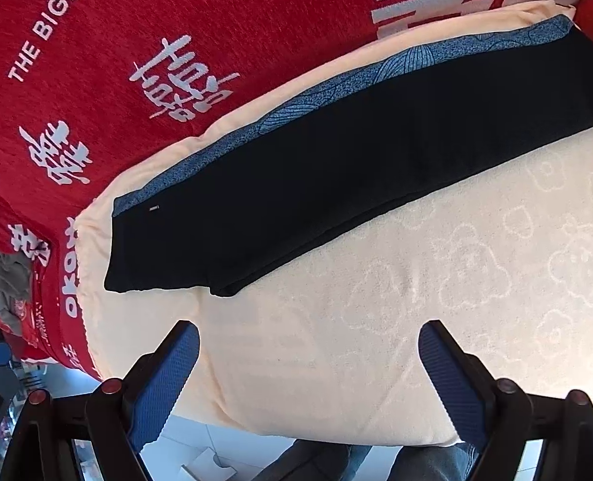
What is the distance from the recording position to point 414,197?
11.81 inches

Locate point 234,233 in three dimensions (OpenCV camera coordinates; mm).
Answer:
(-87, -10, 414)

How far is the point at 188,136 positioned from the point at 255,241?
25.8 centimetres

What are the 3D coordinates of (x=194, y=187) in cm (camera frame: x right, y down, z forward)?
(-16.0, -8.4, 44.6)

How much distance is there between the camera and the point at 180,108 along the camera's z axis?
43.0cm

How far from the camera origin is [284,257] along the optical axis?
0.373 meters

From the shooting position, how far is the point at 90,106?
1.276 feet

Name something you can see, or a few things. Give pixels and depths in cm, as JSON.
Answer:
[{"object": "pale floor", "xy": [228, 463], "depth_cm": 107.1}, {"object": "cream towel", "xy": [483, 276], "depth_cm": 25.8}]

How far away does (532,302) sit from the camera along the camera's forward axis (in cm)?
22.4

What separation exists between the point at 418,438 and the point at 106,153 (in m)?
0.707

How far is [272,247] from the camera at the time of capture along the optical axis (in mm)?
382

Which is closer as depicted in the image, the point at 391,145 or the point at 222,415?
the point at 391,145

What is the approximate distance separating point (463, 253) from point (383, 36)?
0.294m

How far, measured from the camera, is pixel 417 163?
29.2cm

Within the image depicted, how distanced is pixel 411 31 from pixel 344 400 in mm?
480

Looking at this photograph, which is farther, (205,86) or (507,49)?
(205,86)

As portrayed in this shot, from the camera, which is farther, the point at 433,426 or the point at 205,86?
the point at 205,86

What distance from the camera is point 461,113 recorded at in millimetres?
263
